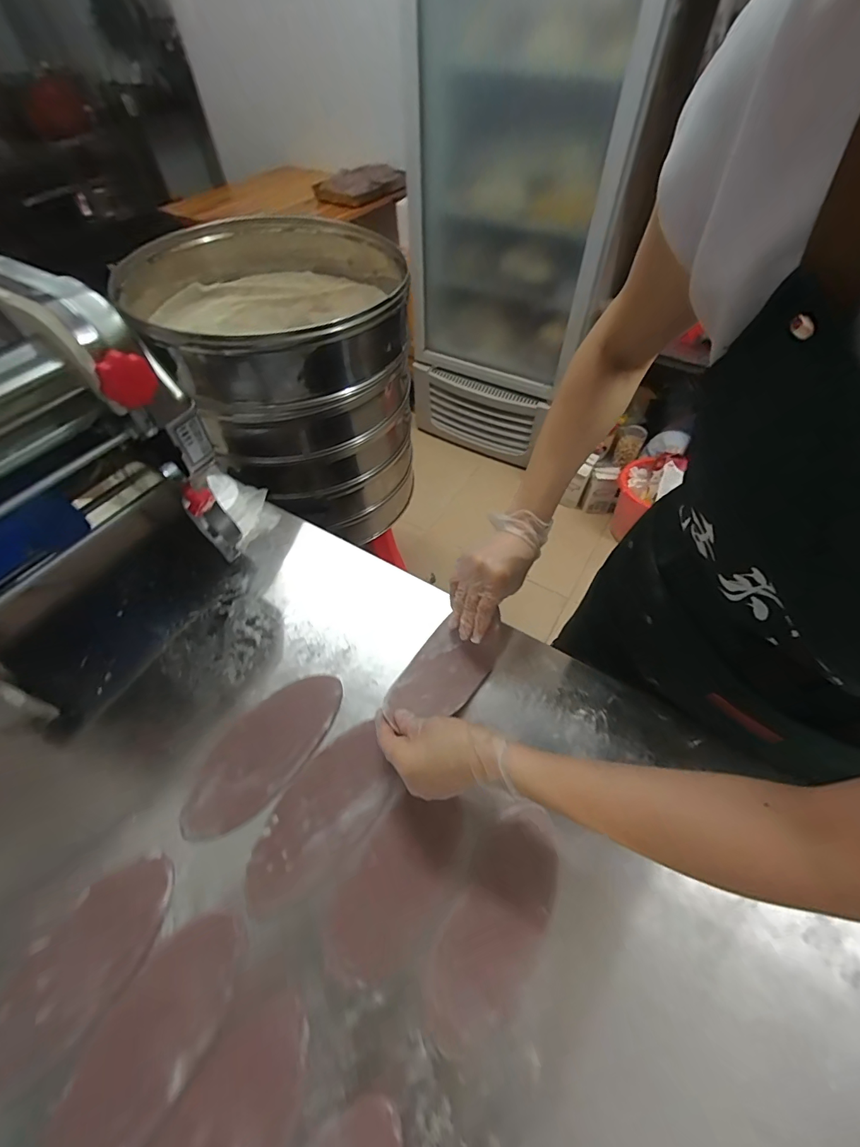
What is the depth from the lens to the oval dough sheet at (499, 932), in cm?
39.3
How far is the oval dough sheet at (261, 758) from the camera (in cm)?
48.2
